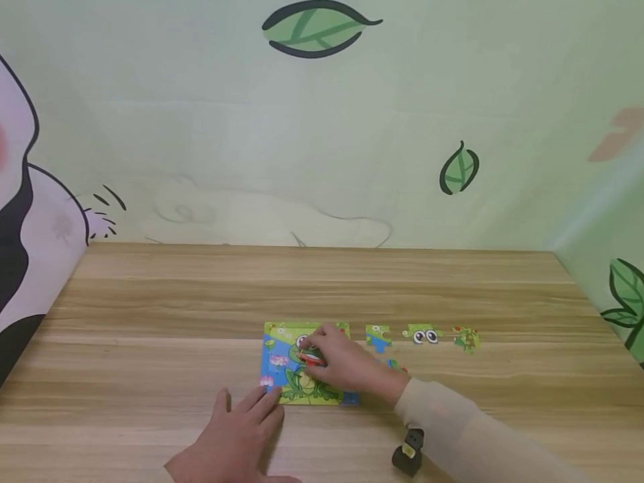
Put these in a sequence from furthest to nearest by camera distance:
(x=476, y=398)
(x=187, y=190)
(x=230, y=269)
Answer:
(x=230, y=269)
(x=187, y=190)
(x=476, y=398)

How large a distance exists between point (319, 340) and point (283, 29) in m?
0.459

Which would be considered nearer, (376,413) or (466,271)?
(376,413)

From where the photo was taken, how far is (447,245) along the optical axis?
77.1 cm

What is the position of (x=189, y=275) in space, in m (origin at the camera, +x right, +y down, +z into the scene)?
(-0.263, 0.076, 0.669)

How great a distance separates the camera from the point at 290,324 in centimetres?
60.4

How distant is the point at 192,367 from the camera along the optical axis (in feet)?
1.740

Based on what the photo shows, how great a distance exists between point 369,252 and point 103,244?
22.40 inches

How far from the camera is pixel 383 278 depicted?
0.705 m

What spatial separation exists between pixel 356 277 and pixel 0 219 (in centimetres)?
59.6

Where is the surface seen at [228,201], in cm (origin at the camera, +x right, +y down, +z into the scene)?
(-17.3, -8.4, 63.3)

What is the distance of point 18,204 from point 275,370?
1.601 feet

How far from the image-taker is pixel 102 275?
641 mm

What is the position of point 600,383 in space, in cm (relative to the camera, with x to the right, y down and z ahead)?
(42.4, 24.2, 57.4)

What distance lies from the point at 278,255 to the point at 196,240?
17.9cm

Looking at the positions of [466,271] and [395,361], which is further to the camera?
[466,271]

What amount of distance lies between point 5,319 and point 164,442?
0.305m

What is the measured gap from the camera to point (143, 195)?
1.992 feet

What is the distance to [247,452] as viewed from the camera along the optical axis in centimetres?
38.4

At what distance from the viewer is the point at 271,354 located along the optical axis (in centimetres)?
56.2

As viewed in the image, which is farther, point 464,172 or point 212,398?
point 464,172

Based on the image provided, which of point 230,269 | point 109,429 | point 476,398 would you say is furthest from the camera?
point 230,269

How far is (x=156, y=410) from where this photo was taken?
48.1 centimetres
